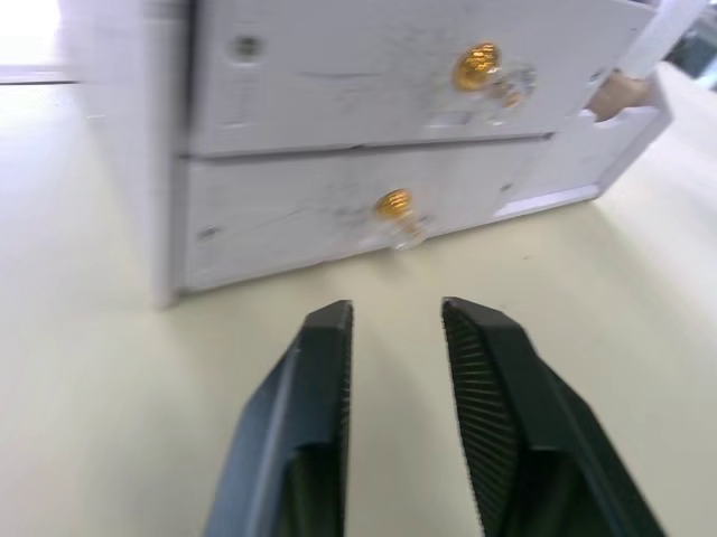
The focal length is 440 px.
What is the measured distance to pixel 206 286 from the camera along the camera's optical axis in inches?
5.71

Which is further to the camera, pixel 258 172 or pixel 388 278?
pixel 388 278

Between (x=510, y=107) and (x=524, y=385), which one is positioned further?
(x=510, y=107)

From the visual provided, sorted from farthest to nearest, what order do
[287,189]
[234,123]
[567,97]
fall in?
[567,97], [287,189], [234,123]

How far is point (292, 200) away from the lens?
0.13 m

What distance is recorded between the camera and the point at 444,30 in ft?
0.35

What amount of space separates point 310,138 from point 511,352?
2.91 inches

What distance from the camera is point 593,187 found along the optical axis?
0.27 m

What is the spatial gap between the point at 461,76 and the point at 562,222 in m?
0.16

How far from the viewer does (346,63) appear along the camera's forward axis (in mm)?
101

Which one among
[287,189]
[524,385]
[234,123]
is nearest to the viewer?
[524,385]

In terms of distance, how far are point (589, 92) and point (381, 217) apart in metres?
0.09

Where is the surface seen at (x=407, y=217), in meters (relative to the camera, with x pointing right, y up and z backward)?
(0.018, 0.018, -0.163)

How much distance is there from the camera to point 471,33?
112mm

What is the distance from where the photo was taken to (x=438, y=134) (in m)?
0.14

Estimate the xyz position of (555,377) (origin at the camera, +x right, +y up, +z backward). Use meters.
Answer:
(0.031, -0.017, -0.069)

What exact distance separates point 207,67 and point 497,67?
8.1cm

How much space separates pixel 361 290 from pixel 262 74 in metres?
0.09

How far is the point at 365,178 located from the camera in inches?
5.52

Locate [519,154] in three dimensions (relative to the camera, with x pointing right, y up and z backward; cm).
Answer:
(6.6, 4.6, -17.9)

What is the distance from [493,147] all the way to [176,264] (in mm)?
117

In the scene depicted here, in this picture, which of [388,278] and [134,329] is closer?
[134,329]

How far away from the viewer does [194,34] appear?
0.08 metres
